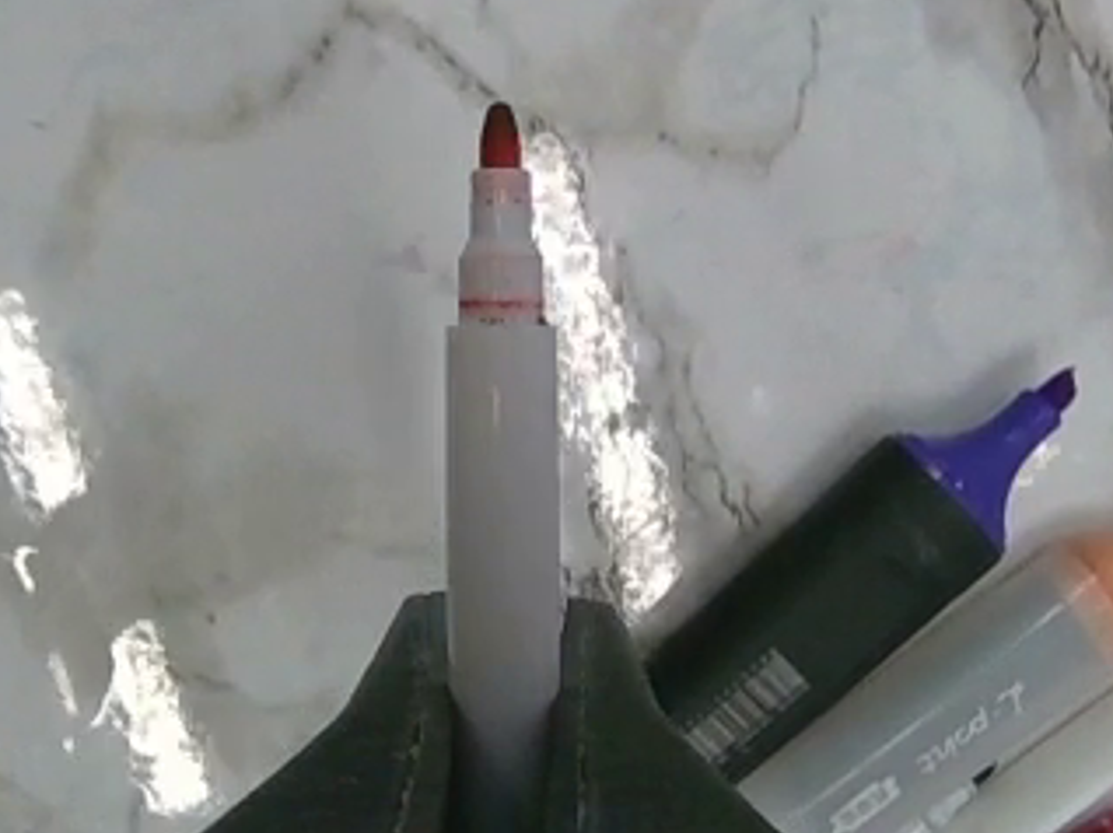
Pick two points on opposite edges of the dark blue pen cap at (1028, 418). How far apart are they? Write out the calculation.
True span ≈ 2.7 cm
Edge pixels: (951, 492), (1073, 377)
Span in pixels = √((1073 − 951)² + (492 − 377)²) = 168 px
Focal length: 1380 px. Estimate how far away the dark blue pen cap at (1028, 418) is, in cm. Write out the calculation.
Depth = focal length × true span ÷ span in pixels = 1380 × 2.7 ÷ 168 = 22.2 cm
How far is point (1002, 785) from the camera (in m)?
0.233
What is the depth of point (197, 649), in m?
0.207
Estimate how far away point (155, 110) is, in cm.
18.6
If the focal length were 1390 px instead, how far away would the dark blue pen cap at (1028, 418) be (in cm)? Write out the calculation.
Depth = focal length × true span ÷ span in pixels = 1390 × 2.7 ÷ 168 = 22.3 cm
